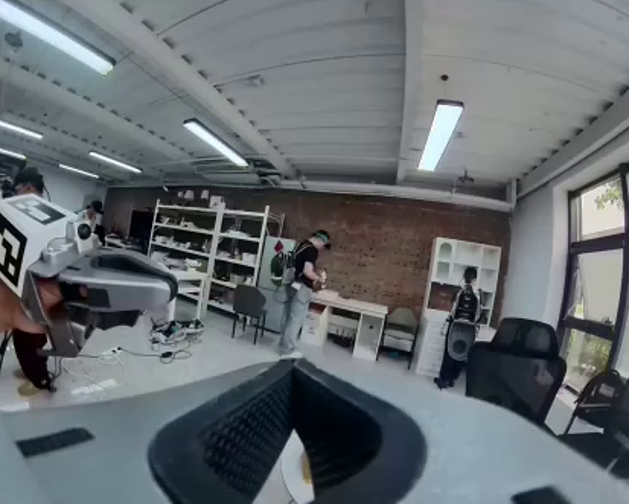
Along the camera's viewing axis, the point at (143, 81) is 70 in out.
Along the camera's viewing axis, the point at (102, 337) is 74 in out.
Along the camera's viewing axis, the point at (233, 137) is 121 in out.
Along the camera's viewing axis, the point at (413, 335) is 126 in out.
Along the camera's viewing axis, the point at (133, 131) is 111 in out.
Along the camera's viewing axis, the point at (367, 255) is 148 in out.
